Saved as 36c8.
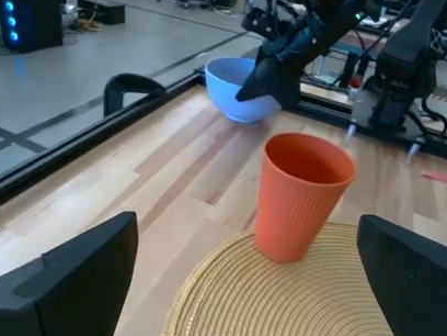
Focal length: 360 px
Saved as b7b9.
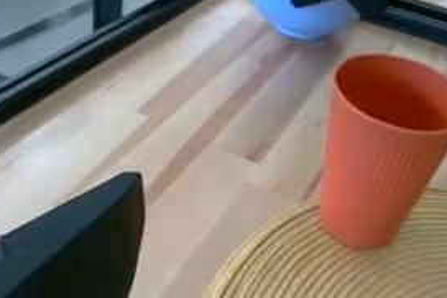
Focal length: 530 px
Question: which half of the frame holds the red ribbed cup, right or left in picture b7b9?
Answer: right

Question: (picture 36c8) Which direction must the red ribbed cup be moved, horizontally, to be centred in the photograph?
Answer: left

